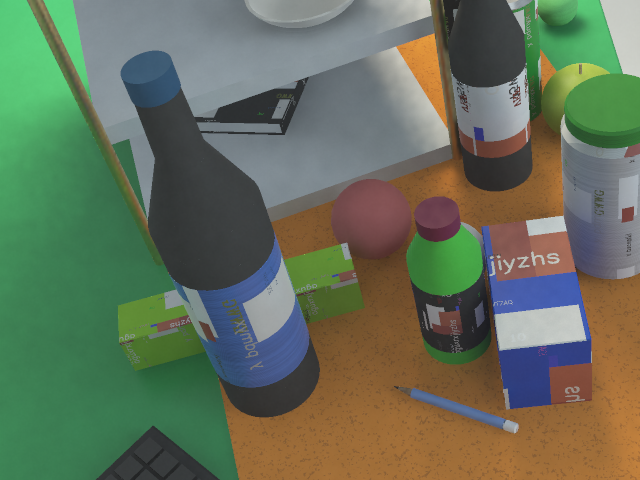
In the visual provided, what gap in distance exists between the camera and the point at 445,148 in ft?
2.88

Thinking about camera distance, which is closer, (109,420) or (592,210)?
(592,210)

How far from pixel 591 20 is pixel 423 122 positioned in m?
0.23

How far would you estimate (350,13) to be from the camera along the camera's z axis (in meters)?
0.80

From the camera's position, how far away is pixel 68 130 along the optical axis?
3.413ft

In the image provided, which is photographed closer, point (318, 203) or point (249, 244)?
point (249, 244)

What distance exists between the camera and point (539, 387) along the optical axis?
678 millimetres

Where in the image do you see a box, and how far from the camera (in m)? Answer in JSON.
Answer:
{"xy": [538, 313], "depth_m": 0.661}

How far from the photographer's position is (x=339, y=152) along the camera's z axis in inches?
35.40

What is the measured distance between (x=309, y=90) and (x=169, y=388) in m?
0.35

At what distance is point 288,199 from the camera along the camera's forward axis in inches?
34.25

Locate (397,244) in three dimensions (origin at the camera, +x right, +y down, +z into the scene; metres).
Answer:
(0.063, 0.004, 0.794)

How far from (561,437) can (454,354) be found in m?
0.10

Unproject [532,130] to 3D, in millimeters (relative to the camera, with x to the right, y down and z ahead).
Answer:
(194, -100, 892)

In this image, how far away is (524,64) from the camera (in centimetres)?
77.3

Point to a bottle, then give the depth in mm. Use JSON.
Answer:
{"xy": [448, 284], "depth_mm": 667}

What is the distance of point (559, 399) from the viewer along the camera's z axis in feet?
2.26

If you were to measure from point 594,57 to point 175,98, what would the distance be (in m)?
0.53
